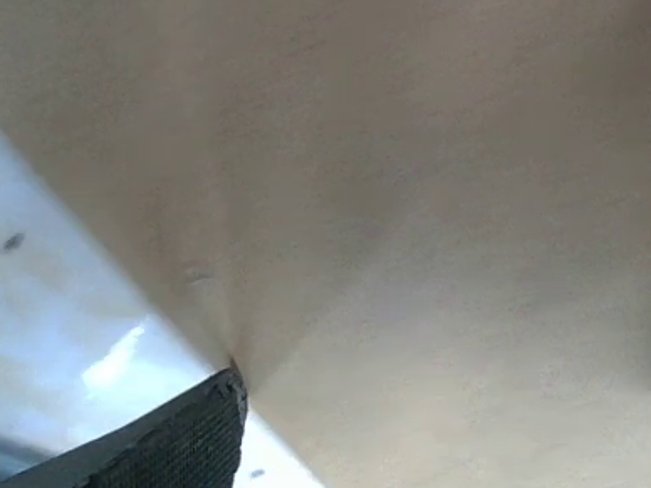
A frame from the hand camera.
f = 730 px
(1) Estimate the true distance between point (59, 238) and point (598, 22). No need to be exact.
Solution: Roughly 10cm
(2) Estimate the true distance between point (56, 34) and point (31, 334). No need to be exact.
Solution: Roughly 7cm
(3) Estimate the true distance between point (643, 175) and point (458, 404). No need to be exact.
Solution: Roughly 7cm
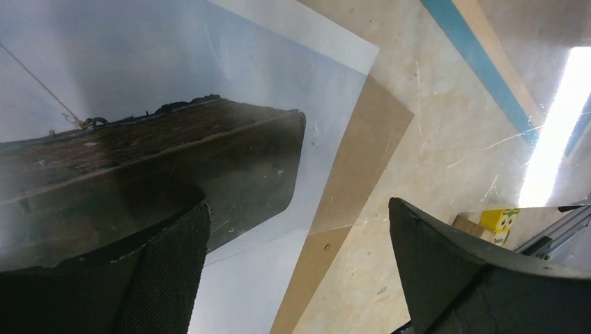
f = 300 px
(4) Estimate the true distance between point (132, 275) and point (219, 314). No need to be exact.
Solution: Roughly 13cm
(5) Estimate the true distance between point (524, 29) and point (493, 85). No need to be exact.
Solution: Roughly 6cm
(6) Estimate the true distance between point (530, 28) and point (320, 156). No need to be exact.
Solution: Roughly 24cm
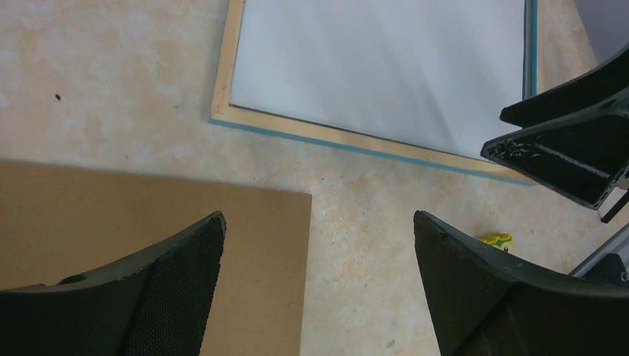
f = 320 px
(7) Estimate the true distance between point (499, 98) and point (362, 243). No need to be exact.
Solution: Roughly 29cm
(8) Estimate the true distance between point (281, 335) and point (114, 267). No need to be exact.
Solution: Roughly 26cm
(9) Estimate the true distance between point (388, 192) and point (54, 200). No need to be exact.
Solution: Roughly 32cm
